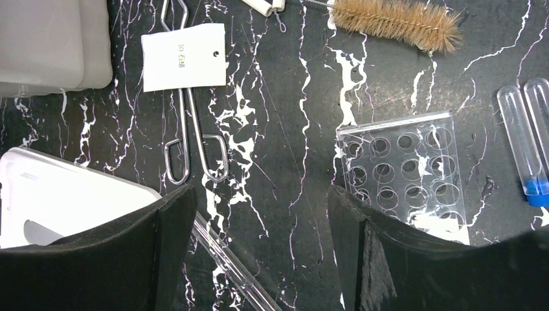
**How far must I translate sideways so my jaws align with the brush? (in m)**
0.109m to the right.

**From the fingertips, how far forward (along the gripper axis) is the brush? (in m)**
0.118m.

